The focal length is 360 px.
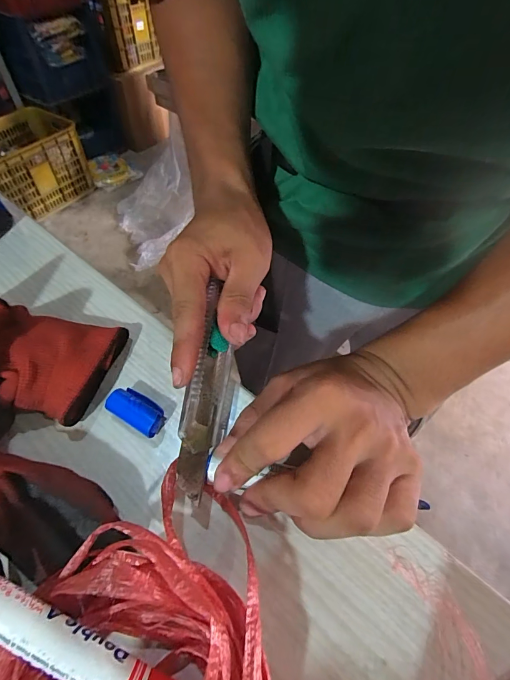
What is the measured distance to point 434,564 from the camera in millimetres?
184

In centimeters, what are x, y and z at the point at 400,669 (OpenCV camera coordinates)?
(6.5, 14.7, 16.1)

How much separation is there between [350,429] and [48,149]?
2.09 m

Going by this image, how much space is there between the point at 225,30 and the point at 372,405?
30.8 cm

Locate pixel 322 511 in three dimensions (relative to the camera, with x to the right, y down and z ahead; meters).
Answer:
(0.030, 0.075, 0.156)

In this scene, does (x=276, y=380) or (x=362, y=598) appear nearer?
(x=362, y=598)

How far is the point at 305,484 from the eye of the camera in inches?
6.31

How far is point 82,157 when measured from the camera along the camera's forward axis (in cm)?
189.3

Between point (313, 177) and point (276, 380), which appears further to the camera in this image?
point (313, 177)

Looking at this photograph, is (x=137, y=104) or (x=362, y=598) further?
(x=137, y=104)

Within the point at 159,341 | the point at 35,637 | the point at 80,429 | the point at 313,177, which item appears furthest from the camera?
the point at 313,177

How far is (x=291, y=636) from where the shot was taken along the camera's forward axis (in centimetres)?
16.8

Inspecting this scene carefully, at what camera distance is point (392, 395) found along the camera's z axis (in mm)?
223

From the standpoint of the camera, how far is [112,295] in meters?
0.29

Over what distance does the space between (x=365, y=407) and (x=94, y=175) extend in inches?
94.47

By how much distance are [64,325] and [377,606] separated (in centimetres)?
24.1

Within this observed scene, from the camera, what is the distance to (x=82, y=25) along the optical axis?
5.833 feet

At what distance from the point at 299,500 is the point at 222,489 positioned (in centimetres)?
4.7

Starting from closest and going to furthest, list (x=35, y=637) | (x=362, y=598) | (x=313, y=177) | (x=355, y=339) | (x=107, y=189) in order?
(x=35, y=637)
(x=362, y=598)
(x=313, y=177)
(x=355, y=339)
(x=107, y=189)

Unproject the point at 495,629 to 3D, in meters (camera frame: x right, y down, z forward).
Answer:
(0.113, 0.137, 0.170)

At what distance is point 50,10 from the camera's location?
5.393 ft

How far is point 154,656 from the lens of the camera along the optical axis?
6.41 inches

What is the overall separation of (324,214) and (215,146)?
0.12m
